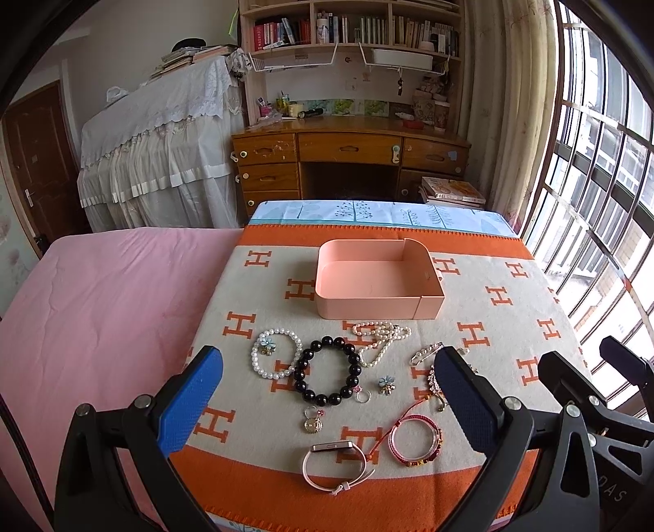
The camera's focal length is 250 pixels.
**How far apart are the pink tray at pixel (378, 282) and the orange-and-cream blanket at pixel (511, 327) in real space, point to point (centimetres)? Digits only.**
24.0

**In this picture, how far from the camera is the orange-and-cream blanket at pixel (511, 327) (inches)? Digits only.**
12.5

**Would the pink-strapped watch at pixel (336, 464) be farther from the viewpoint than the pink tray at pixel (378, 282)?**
No.

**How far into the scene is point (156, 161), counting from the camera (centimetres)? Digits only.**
106.9

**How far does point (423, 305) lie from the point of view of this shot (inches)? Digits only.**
12.8

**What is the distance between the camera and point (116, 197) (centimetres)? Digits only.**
118.1

